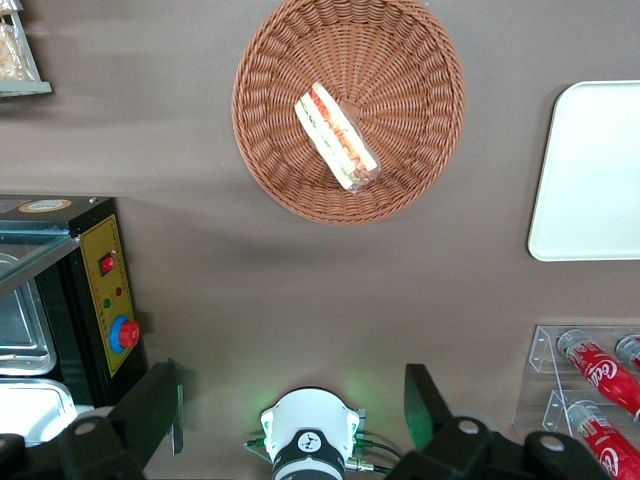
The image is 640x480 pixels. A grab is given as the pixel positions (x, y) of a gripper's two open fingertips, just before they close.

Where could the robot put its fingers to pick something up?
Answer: [[312, 157], [359, 118]]

